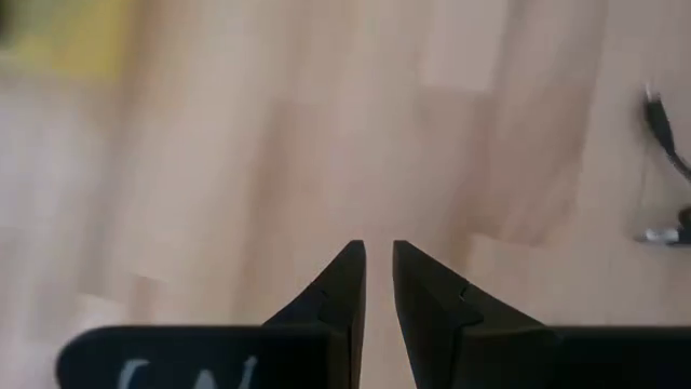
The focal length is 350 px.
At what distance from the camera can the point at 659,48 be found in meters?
0.18

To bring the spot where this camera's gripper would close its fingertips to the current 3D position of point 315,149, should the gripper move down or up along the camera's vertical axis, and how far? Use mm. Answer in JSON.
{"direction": "up", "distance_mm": 50}

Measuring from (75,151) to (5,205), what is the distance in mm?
88

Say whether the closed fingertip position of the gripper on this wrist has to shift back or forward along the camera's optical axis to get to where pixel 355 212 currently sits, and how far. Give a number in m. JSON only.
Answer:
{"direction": "forward", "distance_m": 0.110}

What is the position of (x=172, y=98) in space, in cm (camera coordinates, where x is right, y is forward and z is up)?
(-13.2, 26.0, 7.4)

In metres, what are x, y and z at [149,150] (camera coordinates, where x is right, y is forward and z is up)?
(-0.151, 0.264, 0.036)

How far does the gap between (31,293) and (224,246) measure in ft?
0.62

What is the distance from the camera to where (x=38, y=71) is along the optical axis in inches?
11.76

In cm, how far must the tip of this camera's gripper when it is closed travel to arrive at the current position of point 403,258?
1.8

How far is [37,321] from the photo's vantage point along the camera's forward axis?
0.29m

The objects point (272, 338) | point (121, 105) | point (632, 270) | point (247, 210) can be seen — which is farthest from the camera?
point (121, 105)

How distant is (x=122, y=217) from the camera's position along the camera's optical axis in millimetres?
268

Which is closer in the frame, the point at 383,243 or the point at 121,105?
the point at 383,243

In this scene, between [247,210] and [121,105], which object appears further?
[121,105]

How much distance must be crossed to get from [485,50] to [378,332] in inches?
7.04

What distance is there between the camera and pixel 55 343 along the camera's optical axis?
0.916 ft

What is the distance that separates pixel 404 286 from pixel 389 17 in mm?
188

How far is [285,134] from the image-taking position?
0.23m

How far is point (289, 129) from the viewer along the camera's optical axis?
23.4 centimetres

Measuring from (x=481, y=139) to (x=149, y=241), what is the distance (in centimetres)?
24.2

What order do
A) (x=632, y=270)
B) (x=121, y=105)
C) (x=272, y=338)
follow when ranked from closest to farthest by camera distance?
(x=272, y=338), (x=632, y=270), (x=121, y=105)

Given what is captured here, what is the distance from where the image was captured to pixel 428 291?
0.239ft

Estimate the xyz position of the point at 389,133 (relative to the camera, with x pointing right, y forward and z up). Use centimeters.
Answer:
(2.5, 21.6, 4.0)

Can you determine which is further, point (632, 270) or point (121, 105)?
point (121, 105)

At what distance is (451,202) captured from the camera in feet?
0.67

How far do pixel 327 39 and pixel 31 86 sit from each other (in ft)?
0.89

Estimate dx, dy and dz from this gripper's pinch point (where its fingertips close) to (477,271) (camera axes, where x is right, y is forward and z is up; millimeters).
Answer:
(64, 89, -23)
